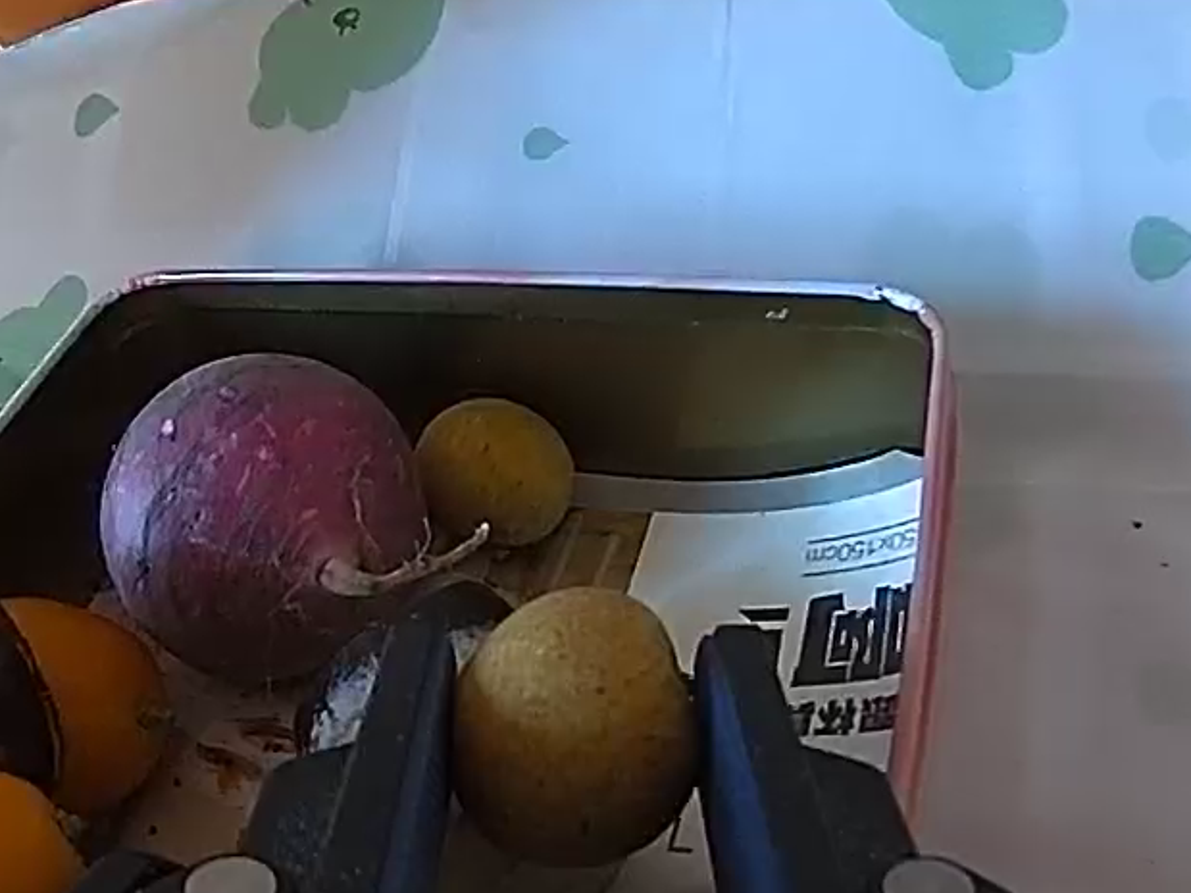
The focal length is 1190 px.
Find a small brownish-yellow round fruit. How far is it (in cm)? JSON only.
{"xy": [491, 460], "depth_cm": 19.1}
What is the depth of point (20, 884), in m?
0.10
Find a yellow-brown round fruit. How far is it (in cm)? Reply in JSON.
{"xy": [576, 738], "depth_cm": 10.5}
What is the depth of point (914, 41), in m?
0.21
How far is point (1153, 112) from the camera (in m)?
0.19
